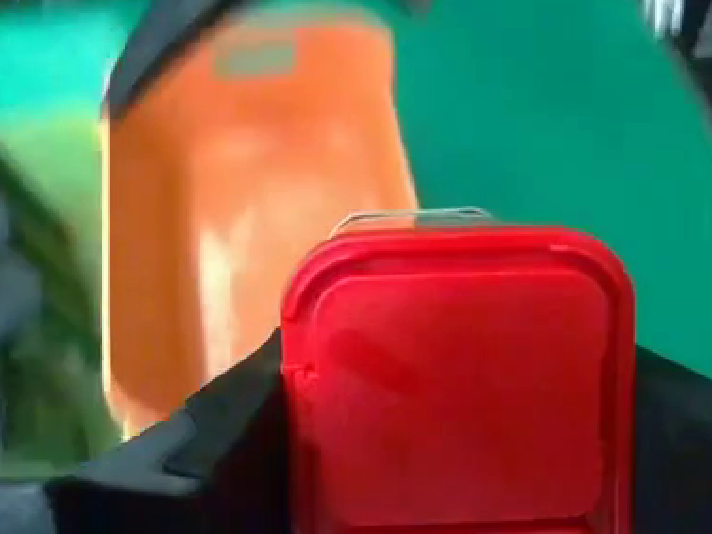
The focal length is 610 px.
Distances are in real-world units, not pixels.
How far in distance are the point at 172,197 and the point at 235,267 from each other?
53mm

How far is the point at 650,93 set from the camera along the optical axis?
39.2cm

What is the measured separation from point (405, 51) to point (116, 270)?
0.816ft

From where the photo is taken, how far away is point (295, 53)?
1.069 feet

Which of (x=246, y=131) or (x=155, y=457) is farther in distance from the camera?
(x=246, y=131)

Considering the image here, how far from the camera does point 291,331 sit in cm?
8.4

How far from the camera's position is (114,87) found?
0.588ft

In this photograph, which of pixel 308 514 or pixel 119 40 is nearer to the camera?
pixel 308 514

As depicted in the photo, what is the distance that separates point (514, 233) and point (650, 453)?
34 millimetres

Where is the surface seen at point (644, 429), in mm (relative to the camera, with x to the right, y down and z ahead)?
(38, 21, 79)

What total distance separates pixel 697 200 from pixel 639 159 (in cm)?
4.3

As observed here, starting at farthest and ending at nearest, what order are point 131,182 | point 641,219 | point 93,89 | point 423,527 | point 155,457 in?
1. point 93,89
2. point 641,219
3. point 131,182
4. point 423,527
5. point 155,457

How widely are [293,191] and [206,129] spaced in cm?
6.2

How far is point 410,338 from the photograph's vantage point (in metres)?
0.082

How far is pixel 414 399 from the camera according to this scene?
0.271 ft

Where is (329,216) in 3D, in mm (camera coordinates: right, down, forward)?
(-15, -29, 349)

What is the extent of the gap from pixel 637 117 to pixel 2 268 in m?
0.363

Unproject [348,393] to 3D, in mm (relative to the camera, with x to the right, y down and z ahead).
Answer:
(-1, 17, 83)

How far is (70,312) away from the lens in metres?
0.273

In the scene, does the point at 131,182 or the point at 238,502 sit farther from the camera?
the point at 131,182

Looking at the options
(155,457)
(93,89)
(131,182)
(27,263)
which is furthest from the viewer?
(93,89)

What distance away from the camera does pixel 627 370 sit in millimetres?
81

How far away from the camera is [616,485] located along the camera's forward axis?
83 millimetres
